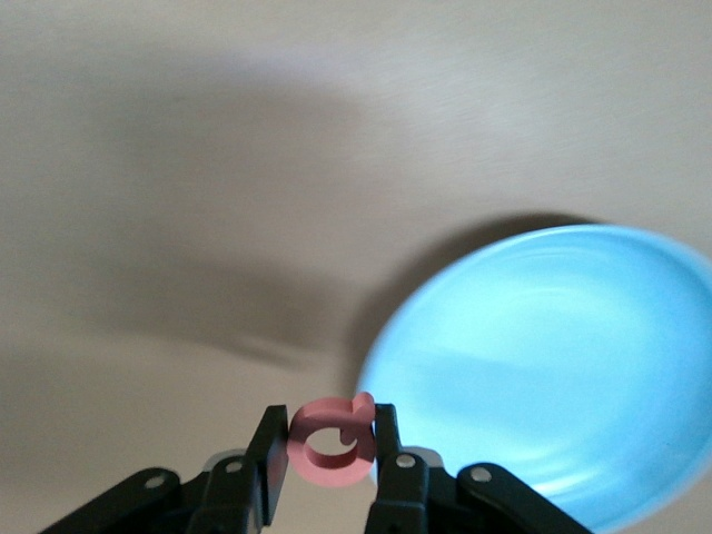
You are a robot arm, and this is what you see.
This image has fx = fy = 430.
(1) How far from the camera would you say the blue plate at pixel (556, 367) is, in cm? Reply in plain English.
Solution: The estimated depth of the blue plate at pixel (556, 367) from the camera is 23.2 centimeters.
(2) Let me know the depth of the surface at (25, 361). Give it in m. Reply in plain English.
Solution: The z-distance from the camera to the surface at (25, 361) is 0.225 meters.
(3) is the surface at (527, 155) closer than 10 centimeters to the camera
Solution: no
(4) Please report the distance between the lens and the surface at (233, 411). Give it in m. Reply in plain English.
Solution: Along the camera's viewing axis, the surface at (233, 411) is 0.240 meters out.
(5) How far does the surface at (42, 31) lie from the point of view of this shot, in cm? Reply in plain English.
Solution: The z-distance from the camera to the surface at (42, 31) is 17.3 centimeters.
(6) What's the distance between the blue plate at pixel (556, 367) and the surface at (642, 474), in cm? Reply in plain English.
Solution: Between the blue plate at pixel (556, 367) and the surface at (642, 474), the distance is 8.8 centimeters.
